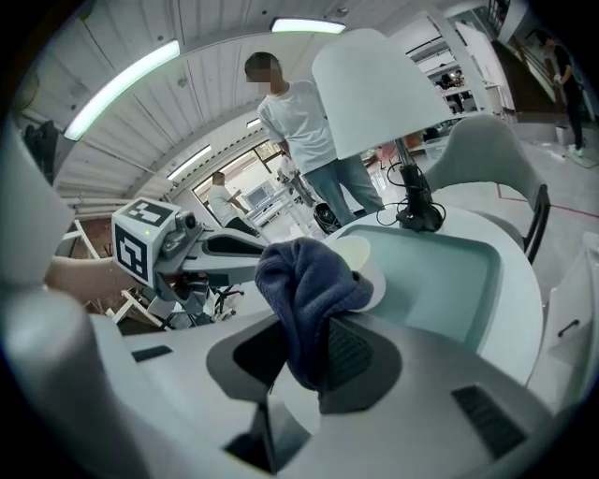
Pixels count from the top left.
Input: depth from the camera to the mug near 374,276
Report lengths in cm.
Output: Somewhere near 16.8 cm.
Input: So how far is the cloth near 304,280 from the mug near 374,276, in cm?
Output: ~12.2 cm
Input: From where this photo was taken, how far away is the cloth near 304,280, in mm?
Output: The cloth near 304,280 sits about 90 mm away.
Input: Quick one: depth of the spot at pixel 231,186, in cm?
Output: 380.0 cm or so.
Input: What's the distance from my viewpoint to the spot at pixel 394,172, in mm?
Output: I'd say 2290 mm.
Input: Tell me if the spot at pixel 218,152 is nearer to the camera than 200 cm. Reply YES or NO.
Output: NO.
